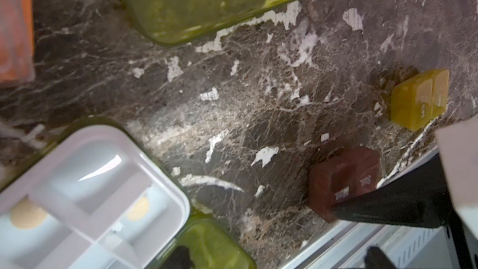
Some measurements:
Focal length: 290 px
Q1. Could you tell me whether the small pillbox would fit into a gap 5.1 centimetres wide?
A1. No.

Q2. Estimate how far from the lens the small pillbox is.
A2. Roughly 24.7 centimetres.

